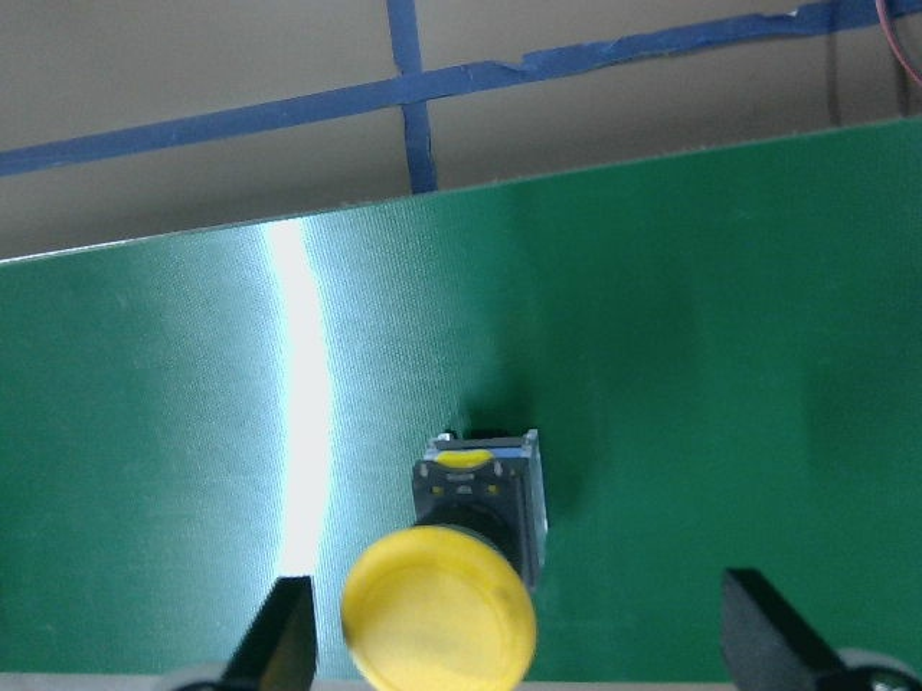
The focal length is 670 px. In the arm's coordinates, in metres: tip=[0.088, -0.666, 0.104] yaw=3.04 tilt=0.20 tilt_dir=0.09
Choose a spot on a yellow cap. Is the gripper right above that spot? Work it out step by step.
Yellow cap: at (440, 612)
Spot straight below the gripper: (513, 586)
Error right in the picture ≈ -0.012 m
Error up in the picture ≈ 0.007 m, ignoring height (the point only appears below the landing spot because of the viewpoint)
Picture right, in the arm's axes = (cos(yaw), sin(yaw)) = (cos(3.04), sin(3.04)) = (-0.995, 0.101)
Picture up, in the arm's axes = (-sin(yaw), cos(yaw)) = (-0.101, -0.995)
Move = error right · picture right + error up · picture up = -0.012 · (-0.995, 0.101) + 0.007 · (-0.101, -0.995) = (0.011, -0.008) m
New position = tip + move = (0.088, -0.666) + (0.011, -0.008) = (0.099, -0.674) m
Distance to move = √(0.011² + (-0.008)²) = 0.014 m
Lined up (within 0.02 m)? 0.014 < 0.02, so yes
